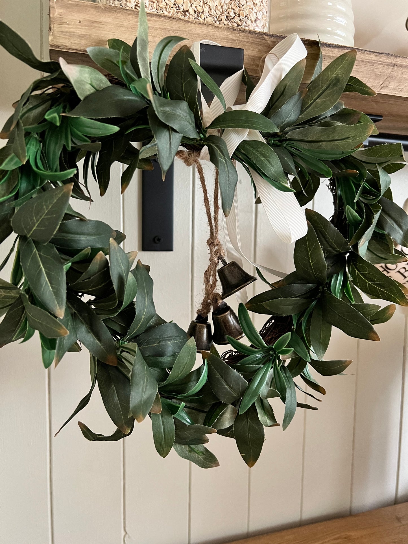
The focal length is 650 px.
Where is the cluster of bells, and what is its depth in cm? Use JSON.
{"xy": [222, 311], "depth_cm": 68.9}
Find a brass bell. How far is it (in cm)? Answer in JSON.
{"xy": [225, 324], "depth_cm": 68.5}
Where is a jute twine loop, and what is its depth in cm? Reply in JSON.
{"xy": [213, 234], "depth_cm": 67.1}
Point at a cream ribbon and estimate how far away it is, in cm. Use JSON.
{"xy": [267, 194], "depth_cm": 61.5}
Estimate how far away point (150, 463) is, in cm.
86.4
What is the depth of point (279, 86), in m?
0.601
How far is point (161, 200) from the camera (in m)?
0.826
